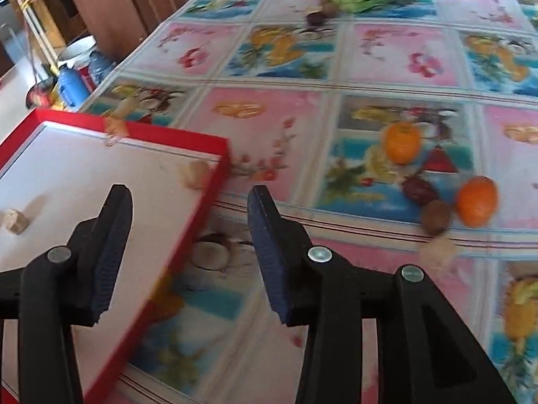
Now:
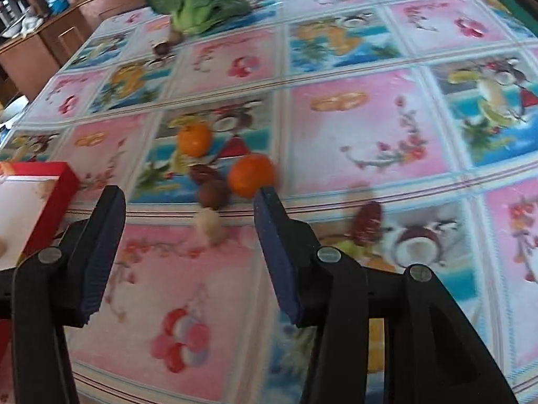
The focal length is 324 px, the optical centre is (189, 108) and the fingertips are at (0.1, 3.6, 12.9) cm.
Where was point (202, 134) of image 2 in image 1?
[414, 138]
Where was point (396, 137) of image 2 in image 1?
out of view
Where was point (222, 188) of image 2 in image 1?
[445, 210]
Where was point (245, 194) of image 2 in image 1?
[472, 222]
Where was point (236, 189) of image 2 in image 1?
[466, 214]
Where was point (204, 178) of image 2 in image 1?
[424, 195]
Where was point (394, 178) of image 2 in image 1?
out of view
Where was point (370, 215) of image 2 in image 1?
out of view
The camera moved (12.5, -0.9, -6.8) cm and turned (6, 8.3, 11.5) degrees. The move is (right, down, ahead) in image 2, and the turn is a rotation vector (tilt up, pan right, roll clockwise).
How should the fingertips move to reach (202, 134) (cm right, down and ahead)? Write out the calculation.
Match in image 1: (414, 138)
Lens distortion: too large to triangulate
Depth by eye ≈ 27.4 cm
Right of the camera = (x - centre x) × depth / focal length = (202 - 189) × 27.4 / 324 = 1.1 cm
Down from the camera = (y - centre y) × depth / focal length = (134 - 108) × 27.4 / 324 = 2.2 cm
From the fingertips = (right, down, depth) - fingertips = (1.1, 2.2, 27.4) - (0.1, 3.6, 12.9) = (1.0, -1.4, 14.5) cm
Would the fingertips close on that exact spot? no
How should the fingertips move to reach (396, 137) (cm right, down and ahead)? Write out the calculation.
Match in image 1: out of view, so can't triangulate
Depth by eye ≈ 20.9 cm
Right of the camera ≈ 15.7 cm
Down from the camera ≈ 2.2 cm
From the fingertips = (right, down, depth) - fingertips = (15.7, 2.2, 20.9) - (0.1, 3.6, 12.9) = (15.6, -1.4, 8.0) cm
Would the fingertips close on that exact spot? no
